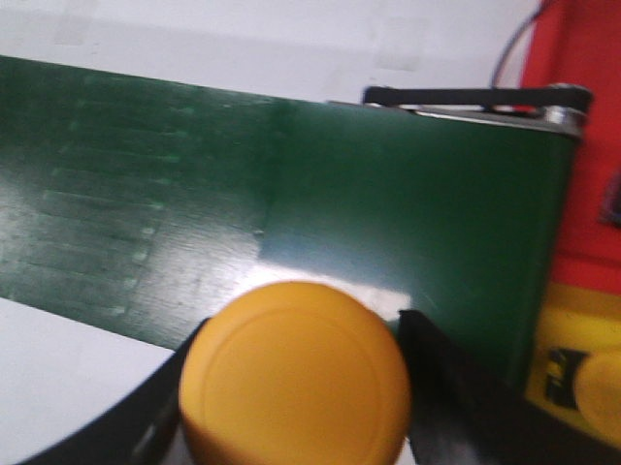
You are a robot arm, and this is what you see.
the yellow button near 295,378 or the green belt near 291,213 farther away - the green belt
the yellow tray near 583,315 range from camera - 10.6 inches
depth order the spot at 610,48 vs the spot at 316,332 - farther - the spot at 610,48
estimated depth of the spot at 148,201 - 10.8 inches
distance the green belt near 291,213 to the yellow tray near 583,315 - 6.8 inches
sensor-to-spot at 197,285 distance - 10.0 inches
